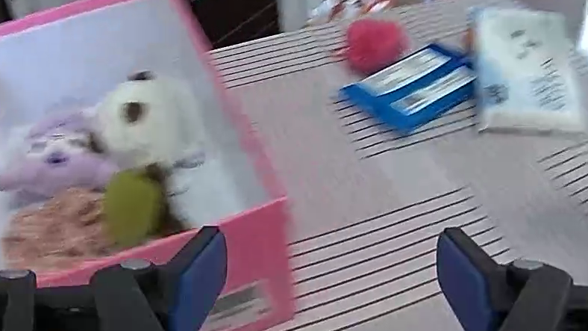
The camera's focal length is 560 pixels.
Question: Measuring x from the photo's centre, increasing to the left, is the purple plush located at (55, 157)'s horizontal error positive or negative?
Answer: positive

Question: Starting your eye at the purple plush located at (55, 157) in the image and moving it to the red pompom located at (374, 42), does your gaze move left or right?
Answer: right

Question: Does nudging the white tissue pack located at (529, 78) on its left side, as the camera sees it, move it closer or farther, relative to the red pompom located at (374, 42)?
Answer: farther

